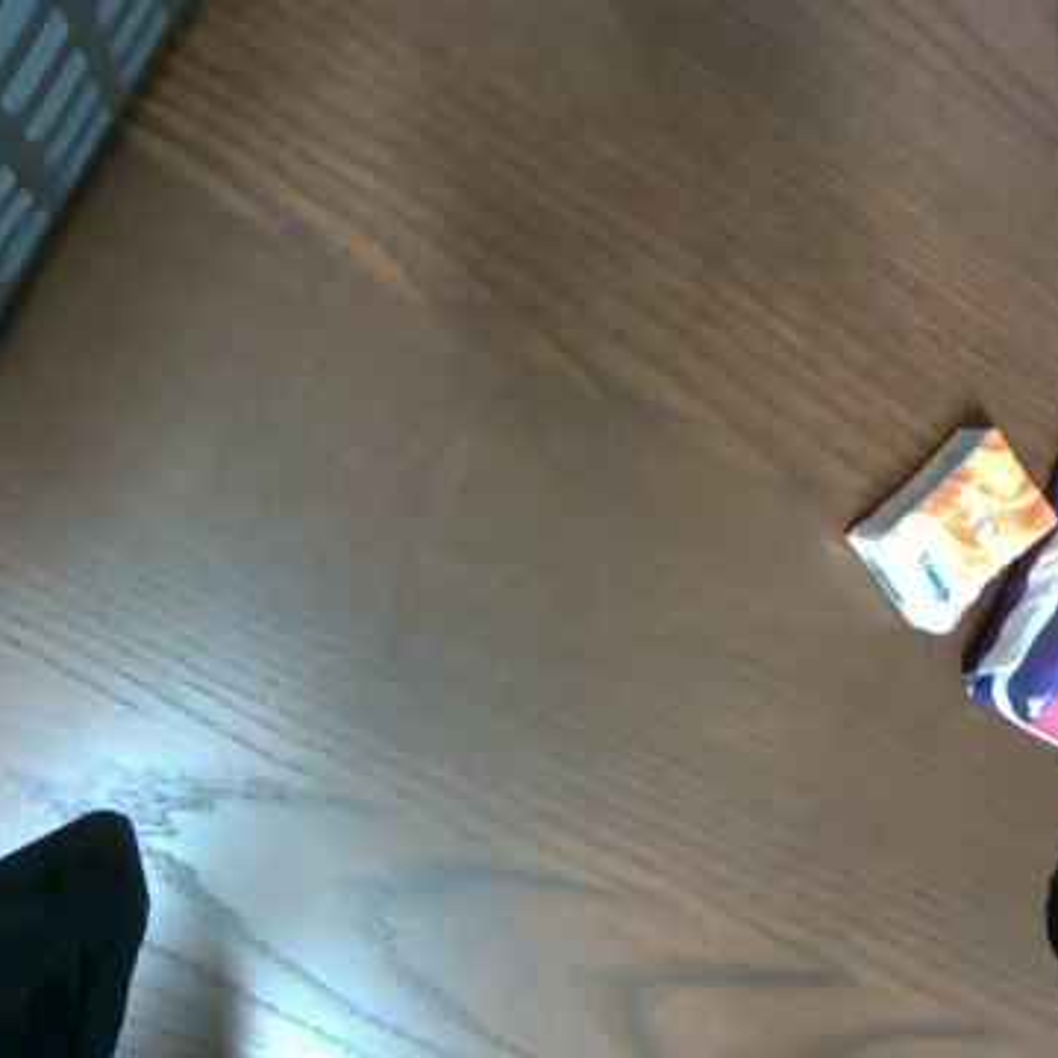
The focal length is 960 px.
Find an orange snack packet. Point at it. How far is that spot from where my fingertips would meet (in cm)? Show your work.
Where the fingertips would meet: at (582, 868), depth ≈ 9.5 cm
Orange snack packet: at (968, 515), depth ≈ 38.3 cm
Forward = object depth − fingertip depth = 38.3 − 9.5 = 28.8 cm
Right of the fingertips ≈ 15.2 cm
Down from the fingertips ≈ -4.0 cm
Total distance = √(forward² + right² + down²) = √(28.8² + 15.2² + (-4.0)²) = 32.8 cm
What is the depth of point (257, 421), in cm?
35.3
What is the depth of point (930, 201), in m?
0.412
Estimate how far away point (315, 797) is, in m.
0.362
